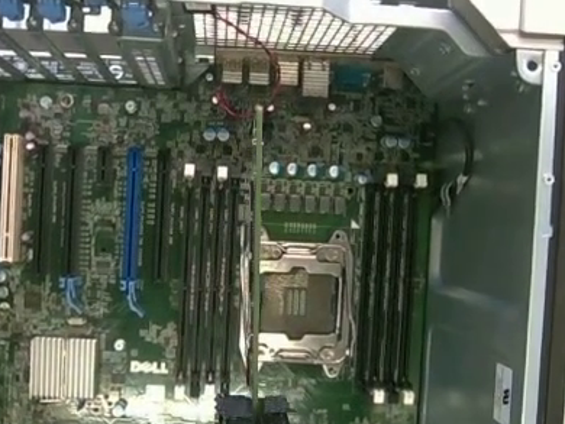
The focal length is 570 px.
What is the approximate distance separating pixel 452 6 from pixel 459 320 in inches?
7.35

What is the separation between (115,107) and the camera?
0.389 metres

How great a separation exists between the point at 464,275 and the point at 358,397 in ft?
0.383

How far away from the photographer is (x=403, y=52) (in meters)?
0.341

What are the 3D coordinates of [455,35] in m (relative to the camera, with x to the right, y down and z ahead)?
(0.080, -0.082, 0.276)

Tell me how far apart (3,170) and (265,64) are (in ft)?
0.618

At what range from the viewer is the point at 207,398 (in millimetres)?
391

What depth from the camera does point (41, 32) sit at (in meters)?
0.284

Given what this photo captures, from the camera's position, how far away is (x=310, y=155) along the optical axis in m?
0.404

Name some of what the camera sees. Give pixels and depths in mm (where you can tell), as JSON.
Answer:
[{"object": "silver square processor socket", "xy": [300, 301], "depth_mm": 399}, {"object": "green motherboard", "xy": [317, 141], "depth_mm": 406}, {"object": "ram", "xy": [257, 256]}]

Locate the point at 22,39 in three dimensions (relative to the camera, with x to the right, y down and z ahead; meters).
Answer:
(-0.138, -0.092, 0.295)

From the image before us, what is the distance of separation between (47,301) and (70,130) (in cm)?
12.0

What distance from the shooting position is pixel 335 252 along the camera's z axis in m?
0.399

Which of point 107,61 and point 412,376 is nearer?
point 107,61

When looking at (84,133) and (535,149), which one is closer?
(535,149)

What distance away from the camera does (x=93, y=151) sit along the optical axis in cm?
38.6

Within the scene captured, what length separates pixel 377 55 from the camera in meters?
0.372

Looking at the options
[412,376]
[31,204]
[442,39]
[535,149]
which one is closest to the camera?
[535,149]
